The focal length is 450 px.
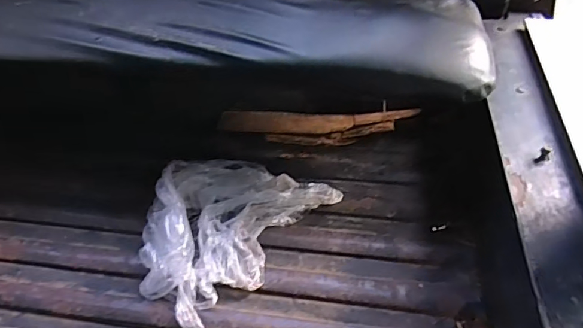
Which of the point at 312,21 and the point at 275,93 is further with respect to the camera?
the point at 275,93

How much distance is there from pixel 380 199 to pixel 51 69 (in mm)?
910

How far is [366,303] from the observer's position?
91.0 cm

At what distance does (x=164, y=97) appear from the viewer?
121.2cm

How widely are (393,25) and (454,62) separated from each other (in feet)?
0.470

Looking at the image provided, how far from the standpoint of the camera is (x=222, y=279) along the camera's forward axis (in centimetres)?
90.6

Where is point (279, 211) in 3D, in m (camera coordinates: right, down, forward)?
(-0.031, 0.112, 1.043)

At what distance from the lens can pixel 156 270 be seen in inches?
35.09

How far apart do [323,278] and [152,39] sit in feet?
2.045

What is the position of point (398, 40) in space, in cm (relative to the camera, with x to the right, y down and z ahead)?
(21.0, -24.4, 92.2)

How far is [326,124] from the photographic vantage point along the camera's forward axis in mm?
1218

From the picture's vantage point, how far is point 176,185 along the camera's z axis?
1.031 meters

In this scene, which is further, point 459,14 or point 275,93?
point 275,93

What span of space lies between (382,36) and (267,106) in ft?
1.422

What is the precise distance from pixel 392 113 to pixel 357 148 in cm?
13.3

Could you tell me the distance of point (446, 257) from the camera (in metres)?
0.975

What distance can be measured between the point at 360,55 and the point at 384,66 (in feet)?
0.173

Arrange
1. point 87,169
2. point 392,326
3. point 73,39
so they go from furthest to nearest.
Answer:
point 87,169 > point 73,39 > point 392,326

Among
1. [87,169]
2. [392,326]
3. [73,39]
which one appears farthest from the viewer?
[87,169]

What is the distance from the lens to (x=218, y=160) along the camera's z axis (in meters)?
1.111

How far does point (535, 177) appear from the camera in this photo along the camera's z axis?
2.831 feet

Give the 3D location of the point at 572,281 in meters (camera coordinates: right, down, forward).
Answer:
(0.433, 0.183, 0.728)

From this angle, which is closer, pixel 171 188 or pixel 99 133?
pixel 171 188
